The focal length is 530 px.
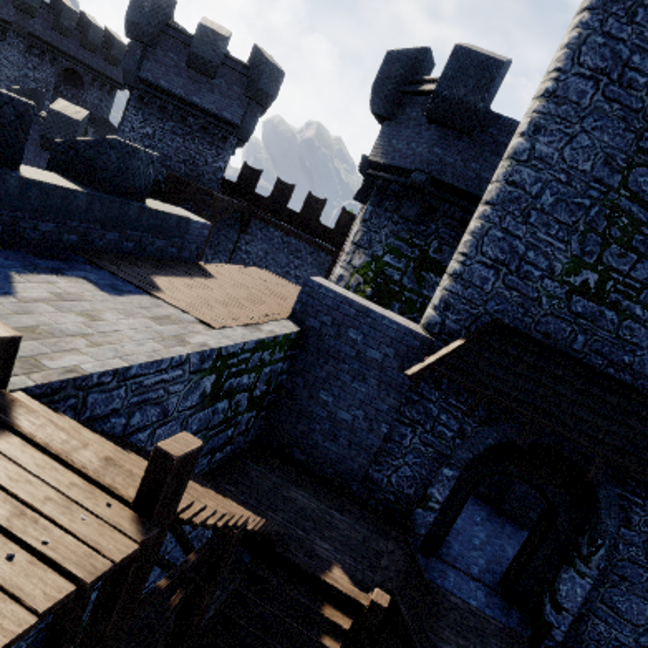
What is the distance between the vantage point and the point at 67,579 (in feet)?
8.83

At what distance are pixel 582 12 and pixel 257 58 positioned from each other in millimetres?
18287

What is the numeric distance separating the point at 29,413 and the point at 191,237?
909 cm

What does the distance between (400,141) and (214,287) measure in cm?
825

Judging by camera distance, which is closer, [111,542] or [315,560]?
[111,542]

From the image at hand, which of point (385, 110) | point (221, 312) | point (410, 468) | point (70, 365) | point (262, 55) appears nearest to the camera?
point (70, 365)

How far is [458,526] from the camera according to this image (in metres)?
14.1

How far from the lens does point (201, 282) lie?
11.2 m

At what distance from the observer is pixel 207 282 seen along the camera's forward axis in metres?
11.5

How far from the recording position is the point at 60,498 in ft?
10.4

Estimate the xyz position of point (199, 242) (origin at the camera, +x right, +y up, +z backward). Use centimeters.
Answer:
(-296, 189, -1292)

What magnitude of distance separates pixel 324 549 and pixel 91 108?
1770 inches

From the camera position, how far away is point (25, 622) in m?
2.31

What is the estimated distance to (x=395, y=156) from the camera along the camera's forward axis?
1633 centimetres

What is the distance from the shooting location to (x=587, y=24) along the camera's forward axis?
9826 mm

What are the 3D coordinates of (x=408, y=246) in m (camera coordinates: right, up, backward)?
(2.48, 2.22, -15.73)

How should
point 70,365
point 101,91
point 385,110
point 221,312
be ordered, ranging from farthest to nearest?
1. point 101,91
2. point 385,110
3. point 221,312
4. point 70,365

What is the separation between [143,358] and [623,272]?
8.47 metres

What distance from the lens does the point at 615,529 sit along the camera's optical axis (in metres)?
9.84

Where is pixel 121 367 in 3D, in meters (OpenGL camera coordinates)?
(-2.16, -0.48, -5.68)

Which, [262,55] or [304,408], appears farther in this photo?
[262,55]

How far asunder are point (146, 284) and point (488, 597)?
31.9 feet
